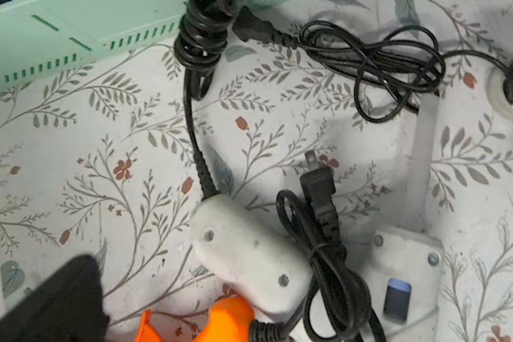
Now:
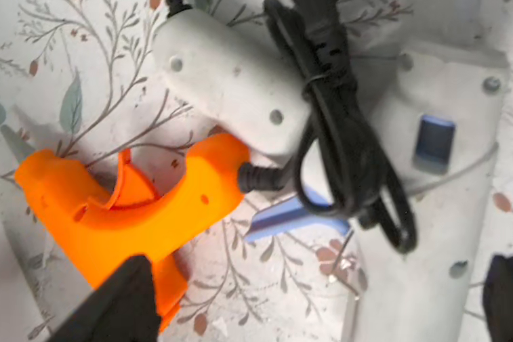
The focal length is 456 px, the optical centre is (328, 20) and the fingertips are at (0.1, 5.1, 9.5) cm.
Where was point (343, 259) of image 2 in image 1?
out of view
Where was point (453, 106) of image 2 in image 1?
[409, 272]
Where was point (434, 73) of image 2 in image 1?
[397, 248]
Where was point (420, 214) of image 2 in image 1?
out of view
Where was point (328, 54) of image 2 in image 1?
[329, 230]
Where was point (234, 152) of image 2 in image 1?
[245, 311]
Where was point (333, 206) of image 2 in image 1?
[336, 336]
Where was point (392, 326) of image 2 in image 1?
out of view
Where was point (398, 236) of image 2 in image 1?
out of view
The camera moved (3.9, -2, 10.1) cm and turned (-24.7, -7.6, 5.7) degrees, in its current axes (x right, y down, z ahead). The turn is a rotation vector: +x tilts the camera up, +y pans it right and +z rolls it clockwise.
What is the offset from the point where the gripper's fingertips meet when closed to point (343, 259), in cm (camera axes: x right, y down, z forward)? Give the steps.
Match in image 1: out of view, so can't triangulate
Depth: about 20.6 cm
Right of the camera: about 0.7 cm
Down from the camera: about 10.1 cm
Offset = (right, down, depth) - fingertips = (0.7, 10.1, 20.6) - (0.1, 5.1, 9.5) = (0.6, 5.0, 11.1) cm
Is that point where the fingertips would close? no
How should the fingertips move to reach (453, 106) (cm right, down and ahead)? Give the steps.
Match in image 1: (409, 272)
Lens distortion: small, but non-square pixels can throw off triangulation
Depth: about 15.3 cm
Right of the camera: about 4.2 cm
Down from the camera: about 2.7 cm
Offset = (right, down, depth) - fingertips = (4.2, 2.7, 15.3) - (0.1, 5.1, 9.5) = (4.1, -2.4, 5.8) cm
Is that point where the fingertips would close? no
